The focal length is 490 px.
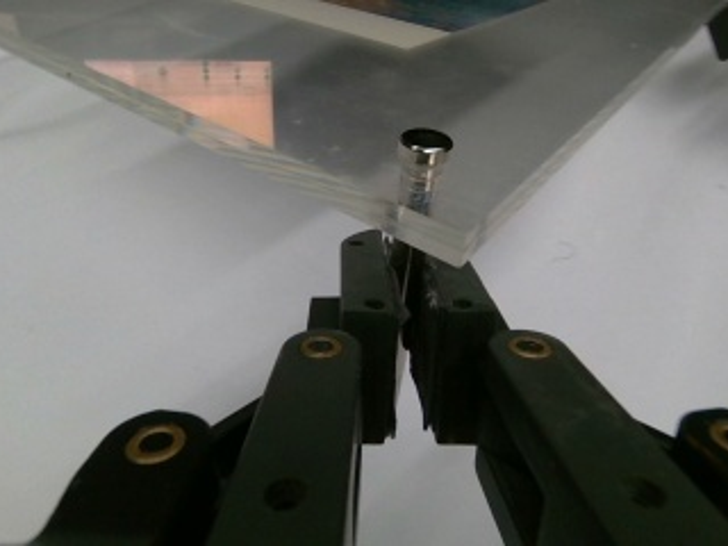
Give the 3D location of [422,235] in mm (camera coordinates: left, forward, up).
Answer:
(-10, 86, 7)

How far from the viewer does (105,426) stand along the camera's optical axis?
0.137 m

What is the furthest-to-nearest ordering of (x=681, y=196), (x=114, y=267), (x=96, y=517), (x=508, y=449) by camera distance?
(x=681, y=196) > (x=114, y=267) > (x=508, y=449) > (x=96, y=517)

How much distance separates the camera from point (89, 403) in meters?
0.141

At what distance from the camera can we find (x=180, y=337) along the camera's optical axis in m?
0.157

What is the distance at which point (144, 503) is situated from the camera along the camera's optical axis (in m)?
0.050

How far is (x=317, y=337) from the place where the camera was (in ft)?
0.244

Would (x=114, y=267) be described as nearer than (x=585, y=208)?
Yes

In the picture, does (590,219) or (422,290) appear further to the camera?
(590,219)

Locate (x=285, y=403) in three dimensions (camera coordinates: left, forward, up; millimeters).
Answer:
(10, 61, -16)

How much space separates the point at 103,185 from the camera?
7.78 inches

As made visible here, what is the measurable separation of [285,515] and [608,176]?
228 mm

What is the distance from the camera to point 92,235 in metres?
0.181

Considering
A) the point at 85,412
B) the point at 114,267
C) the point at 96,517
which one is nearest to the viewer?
the point at 96,517

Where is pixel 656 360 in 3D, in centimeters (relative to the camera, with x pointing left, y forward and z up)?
(-9.9, 16.6, -3.0)

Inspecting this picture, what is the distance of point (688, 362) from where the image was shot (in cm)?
16.7

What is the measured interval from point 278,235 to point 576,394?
0.464 ft

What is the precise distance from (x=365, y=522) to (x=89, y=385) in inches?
3.49

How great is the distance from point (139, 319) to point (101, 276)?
2.5cm

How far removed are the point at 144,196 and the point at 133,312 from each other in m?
0.056

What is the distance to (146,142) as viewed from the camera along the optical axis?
0.216m

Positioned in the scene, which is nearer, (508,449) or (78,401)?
(508,449)

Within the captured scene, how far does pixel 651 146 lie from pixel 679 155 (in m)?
0.013
